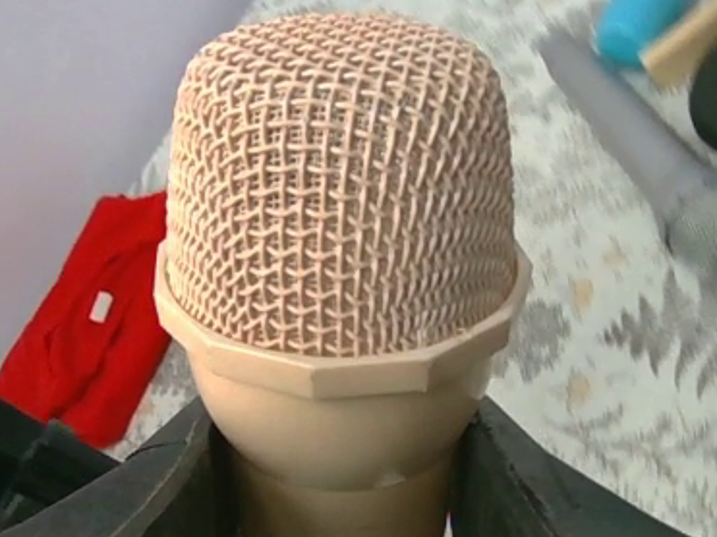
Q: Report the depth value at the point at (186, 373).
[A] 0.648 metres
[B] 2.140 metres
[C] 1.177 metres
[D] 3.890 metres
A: A
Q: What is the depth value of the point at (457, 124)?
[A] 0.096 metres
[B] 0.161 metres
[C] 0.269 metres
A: A
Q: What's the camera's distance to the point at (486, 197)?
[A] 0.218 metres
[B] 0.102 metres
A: B
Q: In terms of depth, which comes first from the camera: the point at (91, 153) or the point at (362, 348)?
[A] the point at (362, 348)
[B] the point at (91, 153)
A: A
